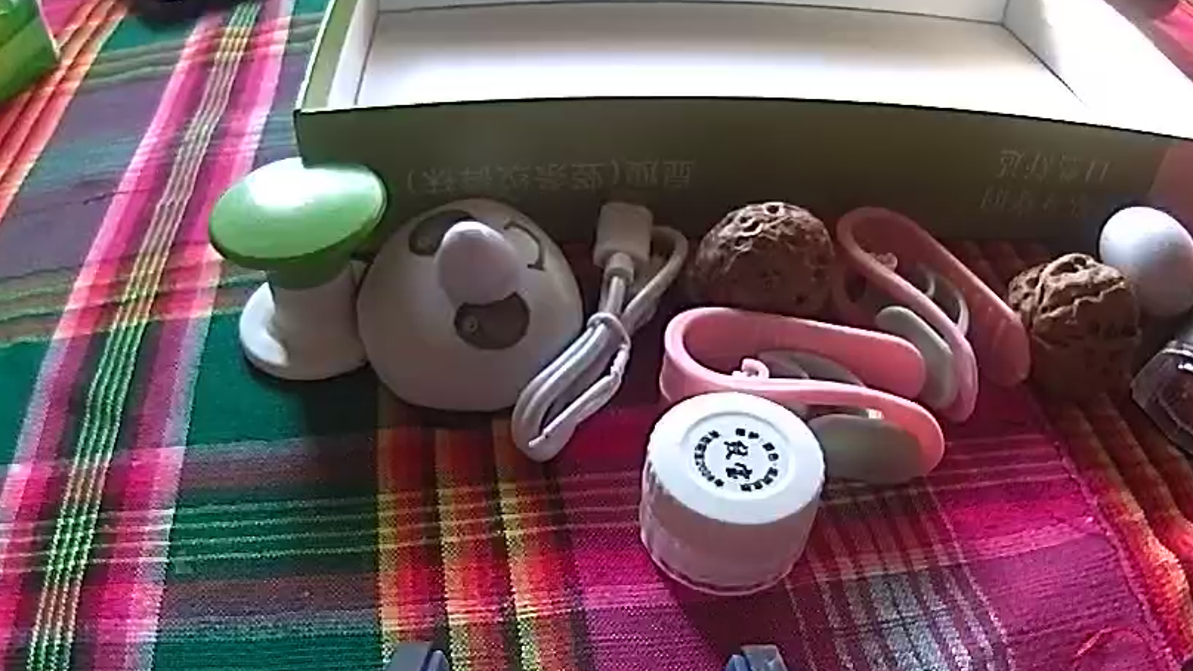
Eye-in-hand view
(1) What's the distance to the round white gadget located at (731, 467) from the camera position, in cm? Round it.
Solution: 13
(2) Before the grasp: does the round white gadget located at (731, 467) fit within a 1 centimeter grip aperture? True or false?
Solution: False.
